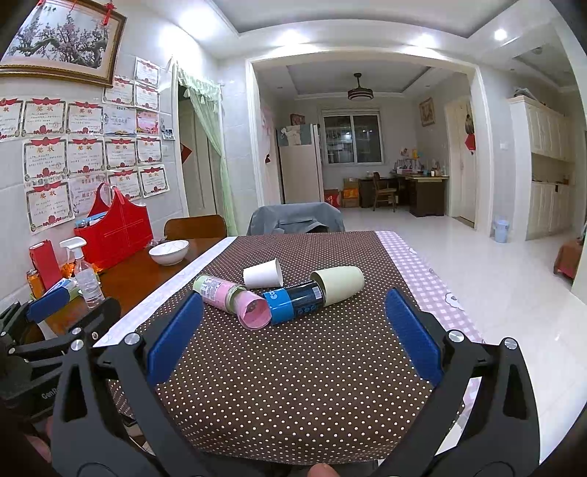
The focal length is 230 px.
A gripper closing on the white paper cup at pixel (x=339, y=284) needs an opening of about 3 inches.
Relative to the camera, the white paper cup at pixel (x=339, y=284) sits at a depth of 17 inches.
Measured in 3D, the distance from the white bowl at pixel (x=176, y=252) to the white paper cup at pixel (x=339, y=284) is 23 inches.
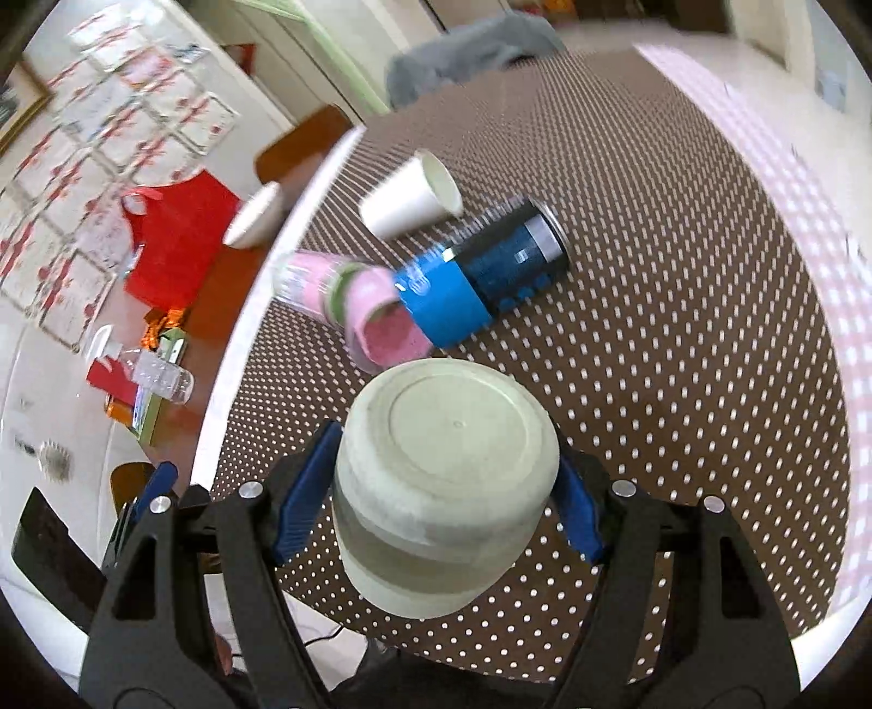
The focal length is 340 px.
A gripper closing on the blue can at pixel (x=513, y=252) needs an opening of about 2 inches.
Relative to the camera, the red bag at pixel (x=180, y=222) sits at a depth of 27 inches.
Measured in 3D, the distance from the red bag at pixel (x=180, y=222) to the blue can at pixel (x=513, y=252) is 36 inches.
